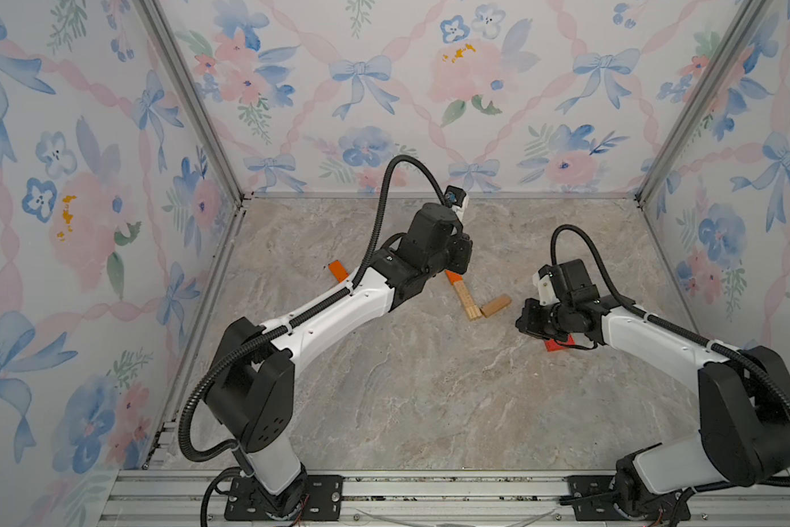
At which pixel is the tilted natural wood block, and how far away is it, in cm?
(496, 305), 100.4 cm
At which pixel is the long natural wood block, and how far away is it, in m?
(469, 303), 1.003 m
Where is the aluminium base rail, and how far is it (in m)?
(503, 516), 0.745 m
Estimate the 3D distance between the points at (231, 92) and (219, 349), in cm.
75.2
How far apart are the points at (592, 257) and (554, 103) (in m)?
0.403
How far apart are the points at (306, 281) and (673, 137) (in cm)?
100.2
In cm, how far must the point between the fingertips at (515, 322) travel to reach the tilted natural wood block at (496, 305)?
9.0
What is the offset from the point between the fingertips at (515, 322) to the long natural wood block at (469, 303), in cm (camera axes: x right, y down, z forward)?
-9.0, -3.0, 8.2
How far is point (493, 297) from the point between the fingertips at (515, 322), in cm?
11.2
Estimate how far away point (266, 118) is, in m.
1.072
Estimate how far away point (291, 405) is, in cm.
48.4
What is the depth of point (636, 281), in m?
1.064
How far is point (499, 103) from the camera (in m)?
1.050
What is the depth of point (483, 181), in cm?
124.4
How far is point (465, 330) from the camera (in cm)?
97.4
